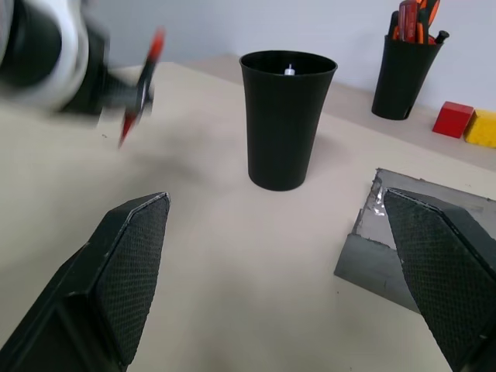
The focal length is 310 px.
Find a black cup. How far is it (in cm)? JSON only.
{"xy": [284, 104], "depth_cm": 23.6}
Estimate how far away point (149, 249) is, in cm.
8.3
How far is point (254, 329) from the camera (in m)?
0.177
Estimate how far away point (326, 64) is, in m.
0.272
